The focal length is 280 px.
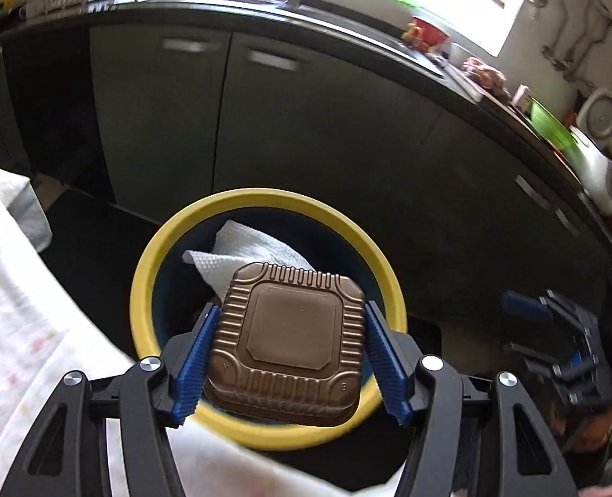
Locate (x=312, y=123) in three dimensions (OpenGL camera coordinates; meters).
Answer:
(0.016, 0.242, -0.504)

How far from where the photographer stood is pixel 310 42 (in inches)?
14.87

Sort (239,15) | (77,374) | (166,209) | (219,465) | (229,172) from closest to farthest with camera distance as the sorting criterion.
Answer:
(77,374) < (219,465) < (239,15) < (229,172) < (166,209)

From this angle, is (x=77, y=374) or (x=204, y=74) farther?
(x=204, y=74)

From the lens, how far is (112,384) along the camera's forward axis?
0.220ft

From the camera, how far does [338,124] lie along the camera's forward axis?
49.3 cm

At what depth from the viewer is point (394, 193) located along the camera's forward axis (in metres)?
0.591

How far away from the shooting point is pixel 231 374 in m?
0.089

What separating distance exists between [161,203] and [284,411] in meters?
0.853

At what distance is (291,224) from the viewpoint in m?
0.296

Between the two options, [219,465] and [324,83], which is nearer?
[219,465]

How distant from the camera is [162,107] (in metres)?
0.520

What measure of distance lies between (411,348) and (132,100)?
72.8 centimetres

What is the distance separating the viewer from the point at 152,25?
0.359m

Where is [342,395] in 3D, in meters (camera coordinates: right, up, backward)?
(0.014, -0.053, -0.090)

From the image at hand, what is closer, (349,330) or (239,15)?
(349,330)

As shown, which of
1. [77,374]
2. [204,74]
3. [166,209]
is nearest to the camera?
[77,374]

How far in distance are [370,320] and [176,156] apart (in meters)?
0.683

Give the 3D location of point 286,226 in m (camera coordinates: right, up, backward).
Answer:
(-0.021, 0.024, -0.297)

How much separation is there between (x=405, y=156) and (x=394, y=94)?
131 millimetres

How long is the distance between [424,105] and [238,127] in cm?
37.7

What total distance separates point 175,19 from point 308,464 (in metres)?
1.116

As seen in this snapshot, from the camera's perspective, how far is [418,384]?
0.074m
